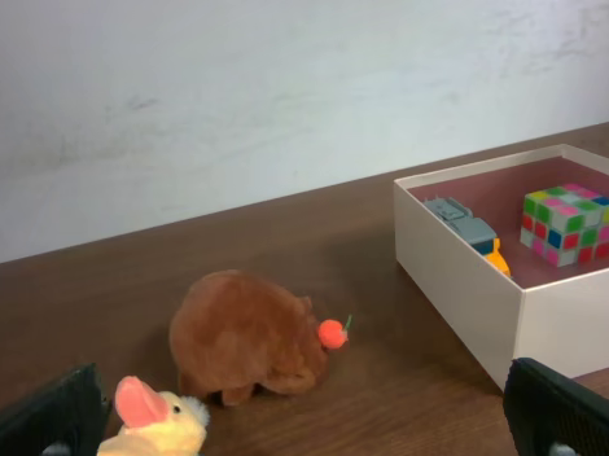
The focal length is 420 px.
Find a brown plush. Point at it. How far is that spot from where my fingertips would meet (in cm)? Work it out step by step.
Where the fingertips would meet: pixel (306, 383), depth ≈ 9.5 cm
Brown plush: pixel (244, 338), depth ≈ 28.3 cm
Ahead = object depth - fingertip depth = 28.3 - 9.5 = 18.8 cm
Right of the fingertips ≈ -4.3 cm
Down from the fingertips ≈ 3.6 cm
Straight-line distance = sqrt(ahead^2 + right^2 + down^2) = sqrt(18.8^2 + (-4.3)^2 + 3.6^2) = 19.6 cm
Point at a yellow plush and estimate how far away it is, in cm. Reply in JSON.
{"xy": [147, 421], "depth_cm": 24.5}
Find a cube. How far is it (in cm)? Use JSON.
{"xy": [568, 223], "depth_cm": 37.7}
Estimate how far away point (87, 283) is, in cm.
49.2
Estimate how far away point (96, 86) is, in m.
0.508
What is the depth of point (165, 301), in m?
0.441
